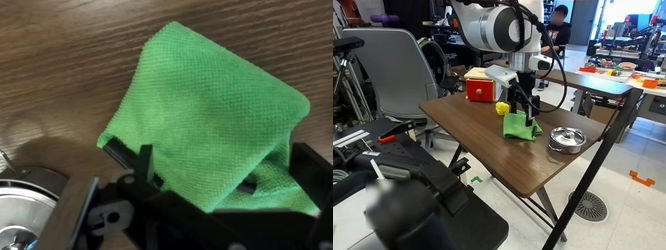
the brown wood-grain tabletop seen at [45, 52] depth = 18cm
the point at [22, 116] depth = 20cm
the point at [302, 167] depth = 14cm
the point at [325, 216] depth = 8cm
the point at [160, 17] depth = 17cm
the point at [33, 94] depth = 20cm
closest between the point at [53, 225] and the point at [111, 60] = the point at [53, 225]
